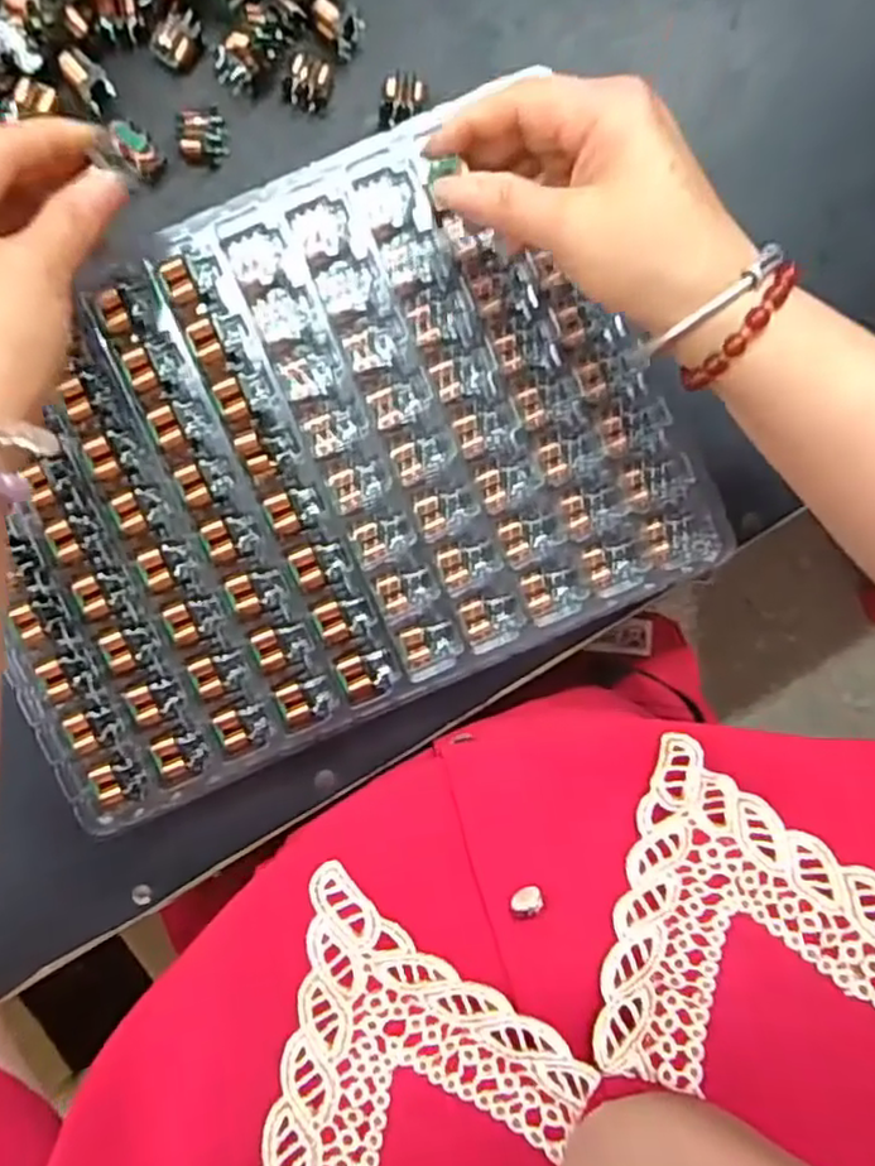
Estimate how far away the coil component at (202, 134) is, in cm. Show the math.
Edge pixels: (210, 107), (210, 168)
True span: about 2.8 cm
Span in the image = 168 - 107 = 61 px
Focal length: about 770 px
Depth = focal length * true span / span in the image = 770 * 2.8 / 61 = 35.3 cm
